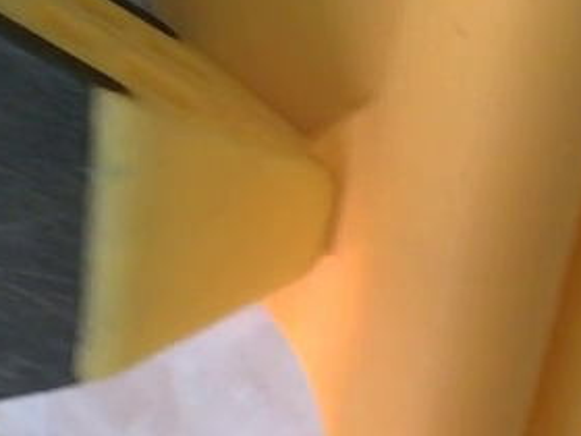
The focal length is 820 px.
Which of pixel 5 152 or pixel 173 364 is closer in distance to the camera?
pixel 5 152

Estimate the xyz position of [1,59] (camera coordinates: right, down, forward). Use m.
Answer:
(-0.027, -0.015, 0.081)

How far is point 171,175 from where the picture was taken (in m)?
0.089

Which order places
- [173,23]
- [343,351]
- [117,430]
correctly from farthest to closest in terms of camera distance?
[117,430], [173,23], [343,351]

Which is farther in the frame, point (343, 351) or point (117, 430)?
point (117, 430)

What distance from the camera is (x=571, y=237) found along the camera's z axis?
3.79 inches

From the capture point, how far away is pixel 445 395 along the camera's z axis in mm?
105

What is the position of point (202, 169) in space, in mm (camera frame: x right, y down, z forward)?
(-10, -5, 92)

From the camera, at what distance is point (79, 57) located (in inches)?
3.46

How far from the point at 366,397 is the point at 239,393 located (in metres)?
0.036

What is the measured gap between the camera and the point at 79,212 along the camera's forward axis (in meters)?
0.084

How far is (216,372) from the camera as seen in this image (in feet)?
0.489

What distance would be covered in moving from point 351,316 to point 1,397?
51 millimetres

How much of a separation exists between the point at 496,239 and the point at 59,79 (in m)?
0.052

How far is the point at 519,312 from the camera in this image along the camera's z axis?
3.89 inches

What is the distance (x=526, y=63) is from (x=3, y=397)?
6.7 centimetres

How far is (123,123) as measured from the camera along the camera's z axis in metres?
0.084

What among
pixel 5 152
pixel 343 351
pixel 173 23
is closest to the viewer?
pixel 5 152

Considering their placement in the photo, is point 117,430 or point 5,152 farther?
point 117,430

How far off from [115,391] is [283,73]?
0.085m

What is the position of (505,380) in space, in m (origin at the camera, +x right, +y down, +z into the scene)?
(0.028, 0.021, 0.102)

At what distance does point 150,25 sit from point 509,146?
0.058 m

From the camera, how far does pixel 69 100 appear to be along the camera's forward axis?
82 mm
